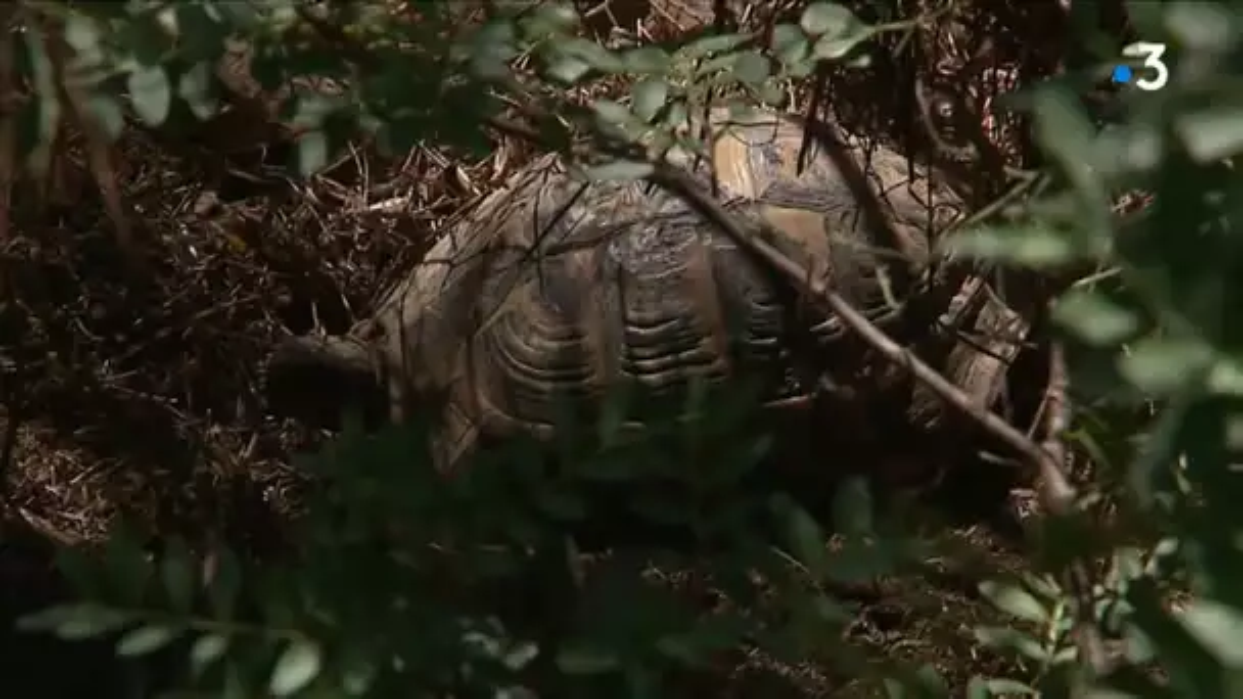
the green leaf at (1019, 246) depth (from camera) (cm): 60.5
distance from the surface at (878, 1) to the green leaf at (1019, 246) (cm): 22.9
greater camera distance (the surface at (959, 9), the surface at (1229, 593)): surface at (959, 9)
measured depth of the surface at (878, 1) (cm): 81.8
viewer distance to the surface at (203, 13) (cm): 66.4
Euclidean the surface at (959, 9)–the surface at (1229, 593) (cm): 31.6
